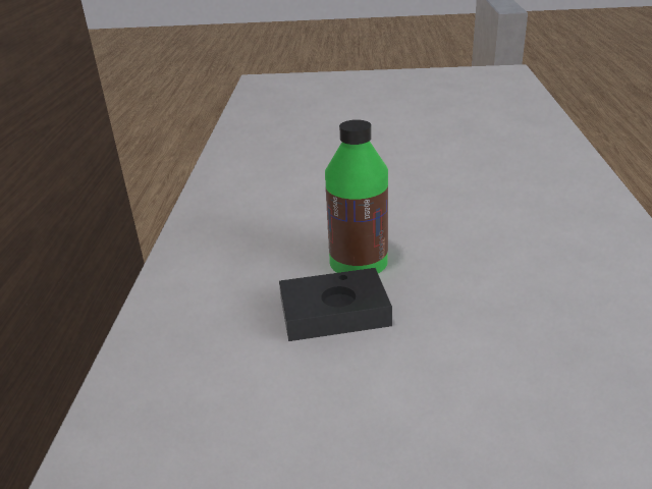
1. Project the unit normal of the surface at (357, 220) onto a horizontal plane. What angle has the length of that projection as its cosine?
0 deg
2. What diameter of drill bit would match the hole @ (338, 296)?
3.2 cm
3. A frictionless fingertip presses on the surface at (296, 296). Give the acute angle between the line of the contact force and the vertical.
0 deg
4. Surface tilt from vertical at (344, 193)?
0 deg
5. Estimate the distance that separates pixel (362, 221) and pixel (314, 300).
9.2 cm
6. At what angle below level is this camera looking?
32 deg
